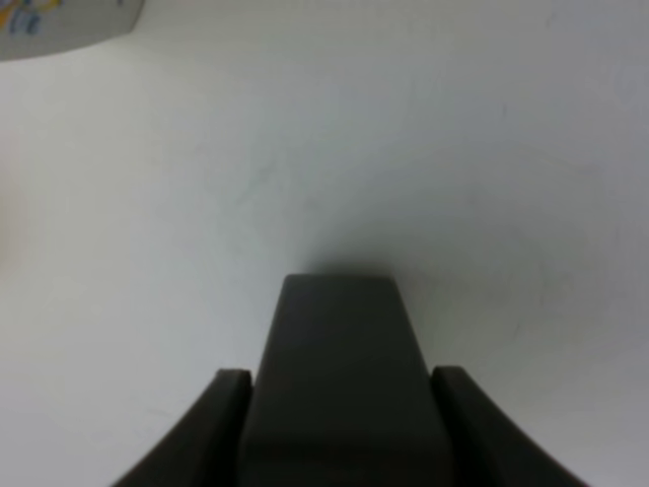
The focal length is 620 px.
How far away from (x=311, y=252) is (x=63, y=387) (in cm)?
10.2

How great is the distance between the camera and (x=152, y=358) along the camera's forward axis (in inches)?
8.11

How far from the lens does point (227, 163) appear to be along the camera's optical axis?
0.186m

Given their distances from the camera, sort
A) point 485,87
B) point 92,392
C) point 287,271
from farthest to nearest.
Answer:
point 92,392, point 287,271, point 485,87

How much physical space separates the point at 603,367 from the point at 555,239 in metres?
0.041

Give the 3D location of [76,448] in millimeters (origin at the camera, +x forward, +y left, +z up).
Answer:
(220, 88, -72)

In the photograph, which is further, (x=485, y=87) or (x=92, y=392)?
(x=92, y=392)

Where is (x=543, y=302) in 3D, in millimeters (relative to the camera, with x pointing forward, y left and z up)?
(180, -62, -17)

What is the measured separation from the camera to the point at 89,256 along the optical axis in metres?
0.201

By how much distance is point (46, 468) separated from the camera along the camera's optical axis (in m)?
0.224

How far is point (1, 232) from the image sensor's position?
0.204 m

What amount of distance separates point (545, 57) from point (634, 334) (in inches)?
3.21

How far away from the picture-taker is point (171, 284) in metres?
0.198

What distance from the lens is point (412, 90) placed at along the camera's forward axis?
172 mm

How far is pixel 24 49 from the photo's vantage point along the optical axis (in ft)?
0.473

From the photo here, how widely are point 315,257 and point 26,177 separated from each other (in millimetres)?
96

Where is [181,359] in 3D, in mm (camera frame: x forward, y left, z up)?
(204, 48, -38)

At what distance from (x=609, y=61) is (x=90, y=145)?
150 millimetres

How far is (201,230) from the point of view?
0.192 metres

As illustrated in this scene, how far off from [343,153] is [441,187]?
0.098 ft

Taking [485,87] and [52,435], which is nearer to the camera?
[485,87]

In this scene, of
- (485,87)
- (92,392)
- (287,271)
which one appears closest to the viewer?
(485,87)

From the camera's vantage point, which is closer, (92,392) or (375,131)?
(375,131)
